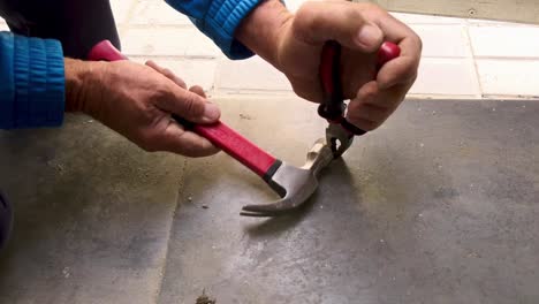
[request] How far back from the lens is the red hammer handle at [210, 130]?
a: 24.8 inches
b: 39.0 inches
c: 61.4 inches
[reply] b
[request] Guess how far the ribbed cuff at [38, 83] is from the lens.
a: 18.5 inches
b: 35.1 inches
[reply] b
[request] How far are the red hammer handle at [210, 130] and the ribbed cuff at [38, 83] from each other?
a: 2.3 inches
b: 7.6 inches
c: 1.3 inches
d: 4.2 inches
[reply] b
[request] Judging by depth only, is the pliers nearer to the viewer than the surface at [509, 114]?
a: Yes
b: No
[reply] a
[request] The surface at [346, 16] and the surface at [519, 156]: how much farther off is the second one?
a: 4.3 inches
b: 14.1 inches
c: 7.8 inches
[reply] c
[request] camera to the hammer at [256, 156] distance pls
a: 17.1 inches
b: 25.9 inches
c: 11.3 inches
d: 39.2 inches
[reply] d
